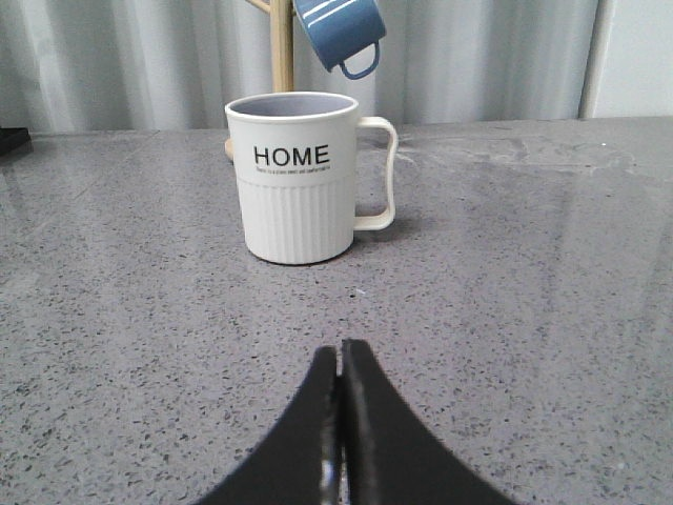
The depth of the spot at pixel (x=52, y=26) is 25 inches.
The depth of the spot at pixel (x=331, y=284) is 12 inches.
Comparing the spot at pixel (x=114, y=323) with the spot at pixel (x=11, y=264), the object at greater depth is the spot at pixel (x=11, y=264).
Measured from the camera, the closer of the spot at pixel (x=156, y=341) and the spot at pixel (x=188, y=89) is the spot at pixel (x=156, y=341).
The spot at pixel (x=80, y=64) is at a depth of 25 inches.
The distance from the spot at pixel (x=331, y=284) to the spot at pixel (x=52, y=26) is 21 inches.
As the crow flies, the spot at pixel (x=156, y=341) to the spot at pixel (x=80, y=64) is 21 inches.
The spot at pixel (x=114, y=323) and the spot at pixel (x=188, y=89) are 18 inches apart.
